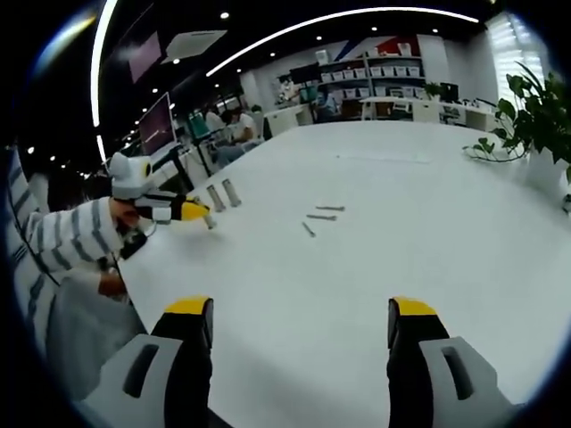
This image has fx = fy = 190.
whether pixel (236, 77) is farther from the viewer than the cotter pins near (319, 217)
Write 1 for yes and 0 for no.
1

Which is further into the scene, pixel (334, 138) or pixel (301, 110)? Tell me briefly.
Of pixel (334, 138) and pixel (301, 110), the more distant from the viewpoint is pixel (301, 110).

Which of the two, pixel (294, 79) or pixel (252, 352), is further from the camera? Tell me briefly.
Of pixel (294, 79) and pixel (252, 352), the more distant from the viewpoint is pixel (294, 79).

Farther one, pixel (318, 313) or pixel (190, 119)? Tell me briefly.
Given pixel (318, 313) and pixel (190, 119), the farther one from the lens is pixel (190, 119).

